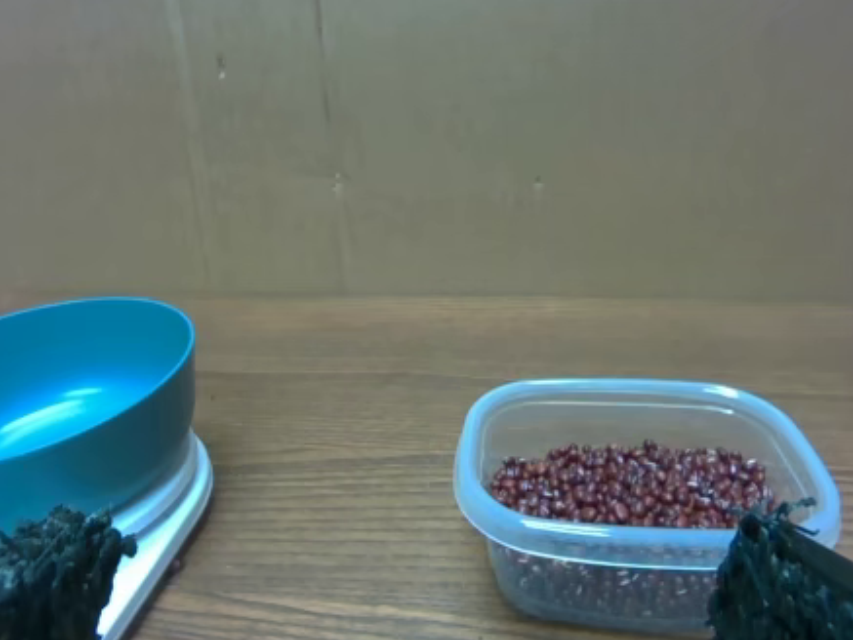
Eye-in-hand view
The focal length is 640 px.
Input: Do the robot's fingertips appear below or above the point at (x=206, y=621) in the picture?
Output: above
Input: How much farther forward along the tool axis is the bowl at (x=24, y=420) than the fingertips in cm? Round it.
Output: 25
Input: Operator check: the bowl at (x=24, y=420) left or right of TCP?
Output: left
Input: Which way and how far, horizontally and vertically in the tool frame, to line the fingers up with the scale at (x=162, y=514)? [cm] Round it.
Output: left: 14 / down: 16
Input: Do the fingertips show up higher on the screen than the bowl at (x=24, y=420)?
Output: no
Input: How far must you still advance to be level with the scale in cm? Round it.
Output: 19
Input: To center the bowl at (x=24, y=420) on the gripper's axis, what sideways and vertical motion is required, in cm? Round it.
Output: left: 25 / down: 15
